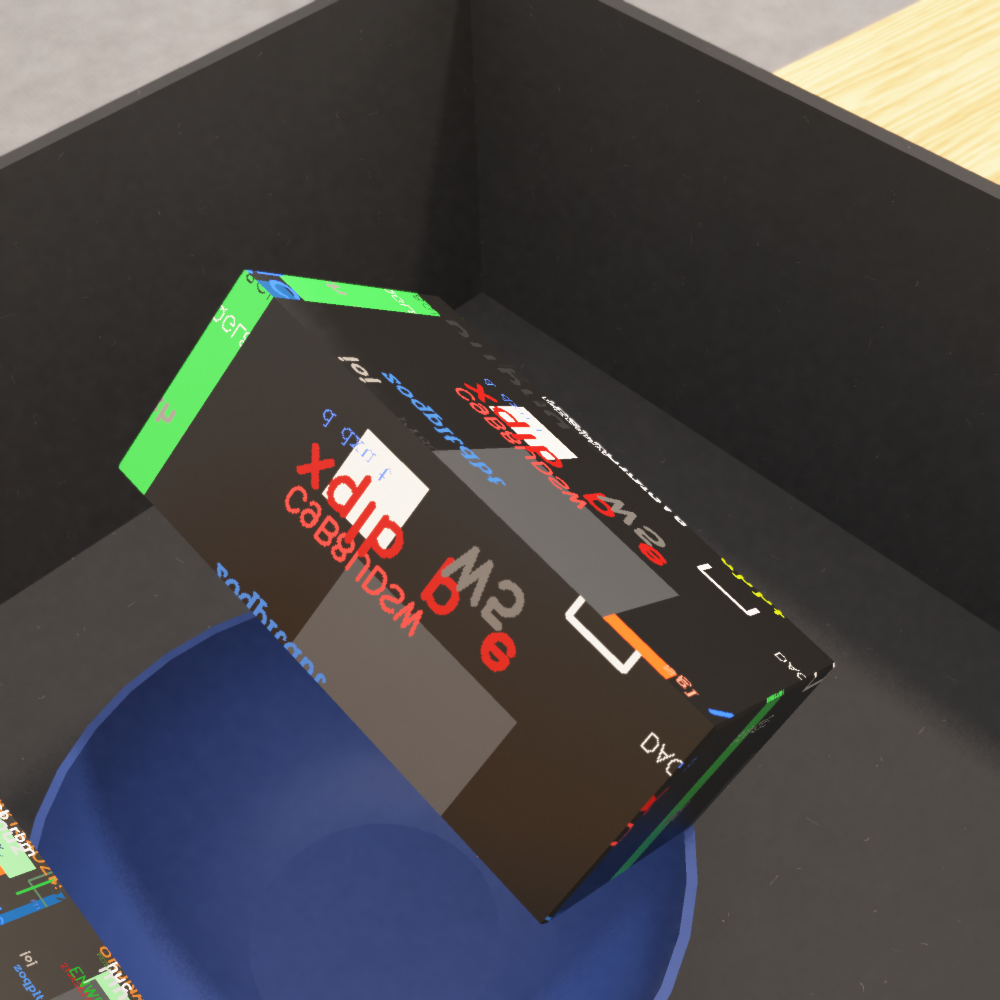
Prompt: Estimate the camera's range to pixel (919, 326). Reply in plain English.
Response: It's about 0.497 m away.

Prompt: Which sits further from the lens, pixel (75, 530) or pixel (636, 0)? Reply in plain English.
Response: Probably pixel (636, 0).

Prompt: Which has the larger depth value, pixel (165, 530) or the box located at (469, 578)? Reply in plain English.
Response: I'd go with pixel (165, 530).

Prompt: Pixel (874, 817) is how far from the camera? Reply in plain English.
Response: Around 0.500 m.

Prompt: Compute the depth of pixel (807, 82) in camera coordinates. Reply in plain English.
Response: 0.792 m.

Prompt: Tell me the distance from the viewpoint to pixel (650, 552). Reply in plain English.
Response: About 0.396 m from the camera.

Prompt: Could you tell me how far apart the box located at (469, 578) and pixel (75, 530) really are? Reply in plain English.
Response: Somewhere around 0.266 m.

